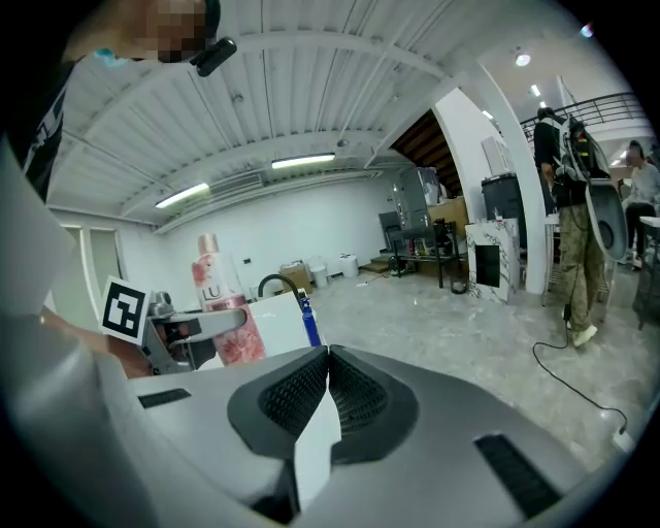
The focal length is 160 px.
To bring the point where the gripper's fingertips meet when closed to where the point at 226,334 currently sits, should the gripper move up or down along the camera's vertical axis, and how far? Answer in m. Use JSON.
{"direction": "down", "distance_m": 0.039}

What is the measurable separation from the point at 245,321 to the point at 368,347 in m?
1.340

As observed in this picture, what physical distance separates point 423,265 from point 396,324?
174.5 centimetres

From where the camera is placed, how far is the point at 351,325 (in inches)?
67.60

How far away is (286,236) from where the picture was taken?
3.814m

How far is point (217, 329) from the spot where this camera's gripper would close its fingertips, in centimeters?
15.0

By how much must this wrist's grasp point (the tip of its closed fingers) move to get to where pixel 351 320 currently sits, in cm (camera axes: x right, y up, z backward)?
(24.9, -59.2, -171.5)

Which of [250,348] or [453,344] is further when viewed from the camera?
[453,344]

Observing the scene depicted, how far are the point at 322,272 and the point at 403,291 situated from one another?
76.05 inches

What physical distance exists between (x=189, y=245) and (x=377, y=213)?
208.60 inches

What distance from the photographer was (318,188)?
12.850 ft

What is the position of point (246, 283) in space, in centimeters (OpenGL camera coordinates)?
(-212.7, -40.8, -365.5)

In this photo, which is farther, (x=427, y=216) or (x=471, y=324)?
(x=427, y=216)

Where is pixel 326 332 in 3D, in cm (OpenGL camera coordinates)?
(-5.4, -74.9, -169.9)

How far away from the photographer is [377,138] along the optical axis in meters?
2.551

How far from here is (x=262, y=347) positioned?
217 mm

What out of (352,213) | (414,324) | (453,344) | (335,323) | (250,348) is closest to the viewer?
(250,348)

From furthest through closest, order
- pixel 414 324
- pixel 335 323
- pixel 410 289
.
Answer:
1. pixel 410 289
2. pixel 335 323
3. pixel 414 324

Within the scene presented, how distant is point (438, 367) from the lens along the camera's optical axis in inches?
32.24

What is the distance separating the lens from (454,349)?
0.907 metres

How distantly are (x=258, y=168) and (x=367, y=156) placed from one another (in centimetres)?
252.3

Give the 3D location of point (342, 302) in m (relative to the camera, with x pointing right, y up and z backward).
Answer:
(0.187, -0.566, -2.423)

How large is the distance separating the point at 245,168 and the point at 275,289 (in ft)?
9.246

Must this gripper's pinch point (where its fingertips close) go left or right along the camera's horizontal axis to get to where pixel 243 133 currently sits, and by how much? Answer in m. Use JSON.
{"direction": "left", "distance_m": 1.326}

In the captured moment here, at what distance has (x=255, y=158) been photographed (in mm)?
2458

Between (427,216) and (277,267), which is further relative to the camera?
(277,267)

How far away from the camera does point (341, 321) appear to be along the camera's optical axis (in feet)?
6.118
